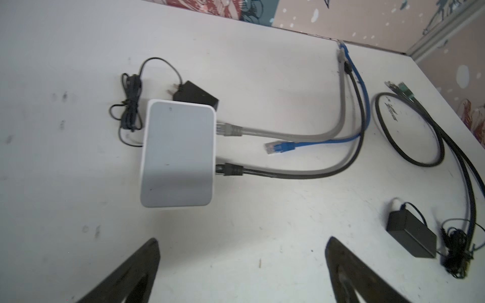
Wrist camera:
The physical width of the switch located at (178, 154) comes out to 7.0cm.
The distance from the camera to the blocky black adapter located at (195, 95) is 21.9cm.
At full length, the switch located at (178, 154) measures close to 10.0cm.
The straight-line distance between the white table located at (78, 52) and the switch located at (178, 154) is 20.6cm.
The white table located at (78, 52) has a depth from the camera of 22.7cm.
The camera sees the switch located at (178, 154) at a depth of 17.2cm.
